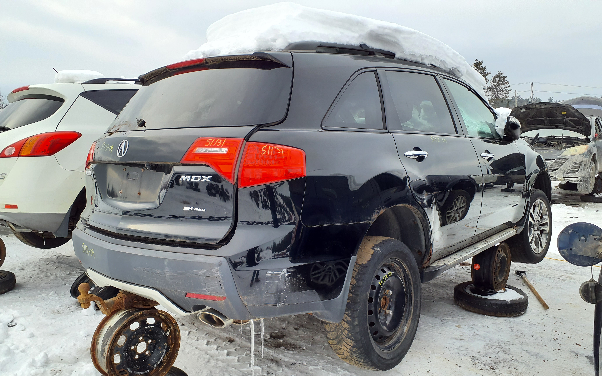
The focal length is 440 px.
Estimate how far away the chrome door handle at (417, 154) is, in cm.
242.3
